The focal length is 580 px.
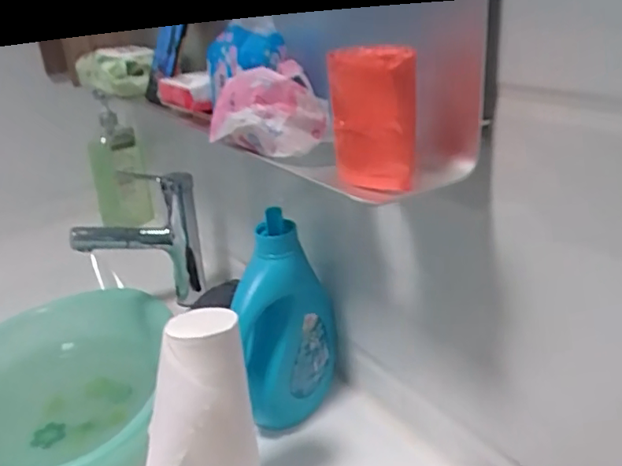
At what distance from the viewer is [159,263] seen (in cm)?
104.7

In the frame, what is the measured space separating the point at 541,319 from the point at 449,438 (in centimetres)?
16.1

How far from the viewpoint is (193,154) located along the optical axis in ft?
2.972

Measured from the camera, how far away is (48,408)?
2.722ft

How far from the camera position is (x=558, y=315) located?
0.477 meters

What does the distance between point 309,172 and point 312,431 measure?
1.100 ft

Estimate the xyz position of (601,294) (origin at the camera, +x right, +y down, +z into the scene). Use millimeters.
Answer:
(228, 48, 457)

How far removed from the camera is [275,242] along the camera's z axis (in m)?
0.577

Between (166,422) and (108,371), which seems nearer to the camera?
(166,422)

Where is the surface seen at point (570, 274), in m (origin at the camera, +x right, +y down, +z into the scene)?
(0.199, 0.032, 0.447)

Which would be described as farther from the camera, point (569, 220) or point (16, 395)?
point (16, 395)

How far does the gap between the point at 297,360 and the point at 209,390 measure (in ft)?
0.613

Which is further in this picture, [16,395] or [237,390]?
[16,395]

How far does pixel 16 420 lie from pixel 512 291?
0.710m

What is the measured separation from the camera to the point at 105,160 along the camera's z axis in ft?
3.562

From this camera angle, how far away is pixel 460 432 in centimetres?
55.0

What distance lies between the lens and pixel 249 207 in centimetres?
86.3

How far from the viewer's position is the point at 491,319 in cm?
50.6

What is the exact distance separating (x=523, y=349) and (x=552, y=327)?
0.111ft

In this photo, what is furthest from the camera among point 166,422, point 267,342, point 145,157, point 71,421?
point 145,157

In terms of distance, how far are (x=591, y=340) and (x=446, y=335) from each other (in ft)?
0.402

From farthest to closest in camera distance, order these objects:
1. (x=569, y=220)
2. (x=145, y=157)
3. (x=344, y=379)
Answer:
1. (x=145, y=157)
2. (x=344, y=379)
3. (x=569, y=220)

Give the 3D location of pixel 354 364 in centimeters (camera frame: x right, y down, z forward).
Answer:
(5.0, 14.9, 65.9)
